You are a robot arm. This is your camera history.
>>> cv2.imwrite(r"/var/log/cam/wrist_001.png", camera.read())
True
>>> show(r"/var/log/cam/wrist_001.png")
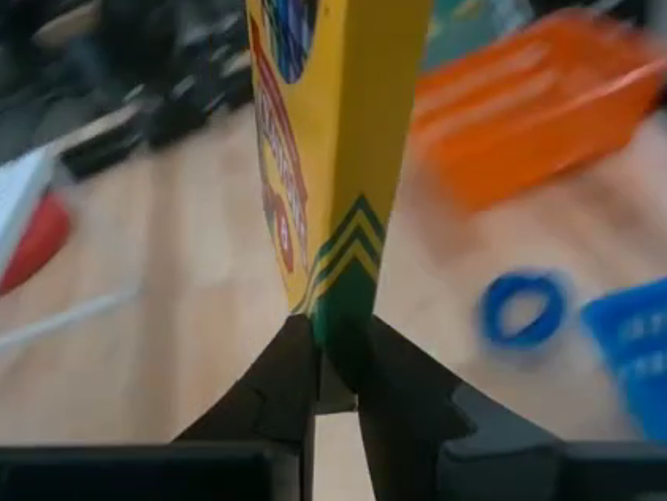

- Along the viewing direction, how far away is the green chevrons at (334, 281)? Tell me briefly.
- It's 8.3 cm away.
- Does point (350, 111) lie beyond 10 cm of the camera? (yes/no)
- no
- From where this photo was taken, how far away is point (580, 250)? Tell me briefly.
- 30.8 cm, roughly.
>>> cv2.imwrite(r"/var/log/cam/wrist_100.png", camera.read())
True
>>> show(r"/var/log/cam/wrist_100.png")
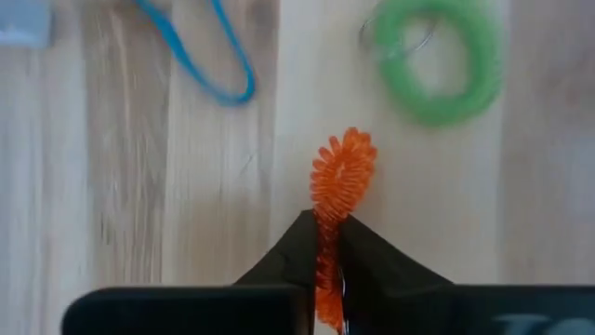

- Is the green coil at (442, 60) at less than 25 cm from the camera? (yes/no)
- yes
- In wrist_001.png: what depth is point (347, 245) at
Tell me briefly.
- It's 7.9 cm away.
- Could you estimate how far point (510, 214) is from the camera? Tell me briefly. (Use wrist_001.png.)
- It's about 34.7 cm away.
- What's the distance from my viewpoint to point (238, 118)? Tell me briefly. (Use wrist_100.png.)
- It's 11.8 cm away.
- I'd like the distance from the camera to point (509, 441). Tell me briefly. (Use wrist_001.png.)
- The camera is 6.0 cm from point (509, 441).
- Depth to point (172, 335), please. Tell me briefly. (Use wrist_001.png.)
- It's 36.7 cm away.
